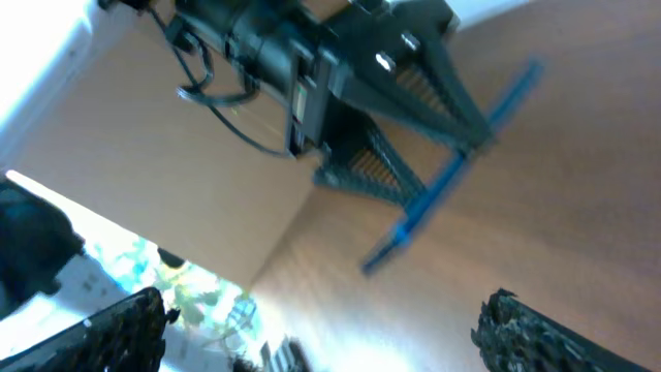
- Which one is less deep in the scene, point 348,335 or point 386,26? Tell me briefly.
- Should be point 386,26.
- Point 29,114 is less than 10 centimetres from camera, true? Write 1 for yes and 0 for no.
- 0
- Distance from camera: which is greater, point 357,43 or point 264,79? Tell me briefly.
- Point 264,79 is further.
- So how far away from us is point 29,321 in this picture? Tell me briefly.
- I'd say 24.8 centimetres.
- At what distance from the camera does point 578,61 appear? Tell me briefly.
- About 42.1 centimetres from the camera.
